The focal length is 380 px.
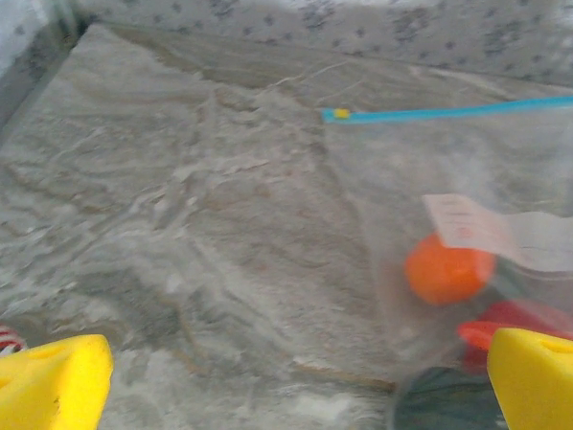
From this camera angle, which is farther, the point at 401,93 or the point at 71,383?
the point at 401,93

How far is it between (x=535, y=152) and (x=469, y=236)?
0.232 meters

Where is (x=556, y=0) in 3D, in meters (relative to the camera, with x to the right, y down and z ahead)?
(0.307, -0.244, 0.417)

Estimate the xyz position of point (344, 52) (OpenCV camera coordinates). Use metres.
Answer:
(0.077, -0.215, 0.491)

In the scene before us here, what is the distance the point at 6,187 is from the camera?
316mm

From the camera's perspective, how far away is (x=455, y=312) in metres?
0.286

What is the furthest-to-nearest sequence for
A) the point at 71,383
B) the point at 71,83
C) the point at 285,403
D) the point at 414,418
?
the point at 71,83 → the point at 285,403 → the point at 414,418 → the point at 71,383

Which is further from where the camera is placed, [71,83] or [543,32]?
[543,32]

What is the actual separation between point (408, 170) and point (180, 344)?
0.255 meters

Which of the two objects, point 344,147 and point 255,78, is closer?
point 344,147

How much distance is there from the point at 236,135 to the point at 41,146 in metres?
0.177

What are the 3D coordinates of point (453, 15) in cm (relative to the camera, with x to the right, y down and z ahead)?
(20.0, -23.9, 44.1)

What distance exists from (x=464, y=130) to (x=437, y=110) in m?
0.038

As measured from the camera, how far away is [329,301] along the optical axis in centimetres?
28.3

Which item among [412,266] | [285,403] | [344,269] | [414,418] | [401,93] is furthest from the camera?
[401,93]

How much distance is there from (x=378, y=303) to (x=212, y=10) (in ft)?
1.318

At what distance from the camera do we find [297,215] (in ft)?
1.065

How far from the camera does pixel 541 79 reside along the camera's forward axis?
0.496 m

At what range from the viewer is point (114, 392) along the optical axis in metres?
0.238

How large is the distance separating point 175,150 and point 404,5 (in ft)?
1.046

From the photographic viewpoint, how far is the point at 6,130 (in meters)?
0.364

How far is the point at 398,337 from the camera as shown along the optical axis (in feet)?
0.893

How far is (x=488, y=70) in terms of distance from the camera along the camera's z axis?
493 millimetres
